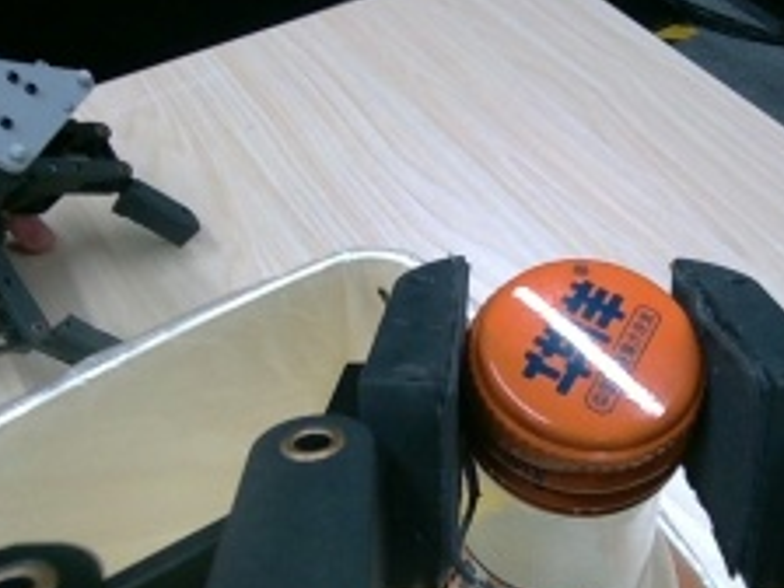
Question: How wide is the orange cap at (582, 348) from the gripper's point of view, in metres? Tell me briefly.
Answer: From the image, the width of the orange cap at (582, 348) is estimated at 0.025 m.

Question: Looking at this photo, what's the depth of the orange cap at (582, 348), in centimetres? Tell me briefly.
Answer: The estimated depth of the orange cap at (582, 348) from the camera is 8.6 cm.

